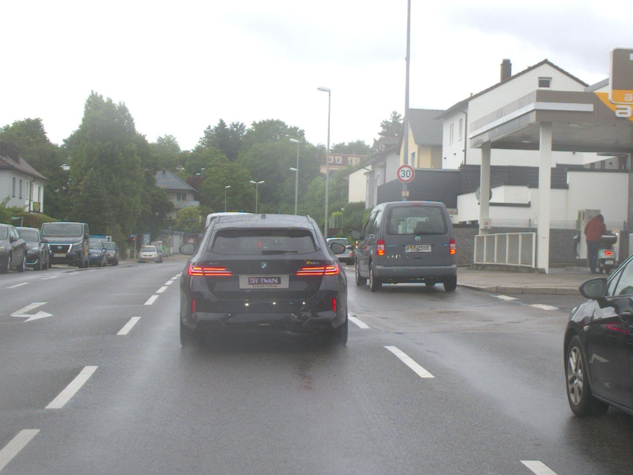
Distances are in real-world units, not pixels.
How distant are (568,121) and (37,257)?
17.3 m

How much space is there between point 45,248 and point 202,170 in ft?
110

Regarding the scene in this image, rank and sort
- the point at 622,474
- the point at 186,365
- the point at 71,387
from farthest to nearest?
1. the point at 186,365
2. the point at 71,387
3. the point at 622,474

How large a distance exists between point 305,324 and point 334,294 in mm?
442

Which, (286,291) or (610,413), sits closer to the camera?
(610,413)

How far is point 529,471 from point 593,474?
0.38 metres

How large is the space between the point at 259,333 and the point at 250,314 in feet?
0.80

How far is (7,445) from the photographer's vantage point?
891 centimetres

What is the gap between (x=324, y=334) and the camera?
14.4m

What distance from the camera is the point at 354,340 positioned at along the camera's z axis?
47.4 feet

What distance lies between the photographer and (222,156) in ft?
47.1

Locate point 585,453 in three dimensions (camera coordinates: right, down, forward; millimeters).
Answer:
(1750, 1394, 8942)

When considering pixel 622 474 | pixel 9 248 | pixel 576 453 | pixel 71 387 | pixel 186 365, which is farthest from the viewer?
pixel 9 248

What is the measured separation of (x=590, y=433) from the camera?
974 centimetres

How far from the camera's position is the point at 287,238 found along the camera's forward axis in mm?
14306

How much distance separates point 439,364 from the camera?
14006 mm

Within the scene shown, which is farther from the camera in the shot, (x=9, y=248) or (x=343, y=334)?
(x=9, y=248)

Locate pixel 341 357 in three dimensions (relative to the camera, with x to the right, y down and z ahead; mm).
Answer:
(260, 1244, 14358)

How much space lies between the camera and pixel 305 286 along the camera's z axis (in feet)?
47.1

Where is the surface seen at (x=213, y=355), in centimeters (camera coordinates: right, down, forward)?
(-109, 125, 1462)

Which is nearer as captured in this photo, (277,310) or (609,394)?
(609,394)

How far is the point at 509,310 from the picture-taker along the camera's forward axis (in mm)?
21653

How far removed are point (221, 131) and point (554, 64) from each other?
220 ft
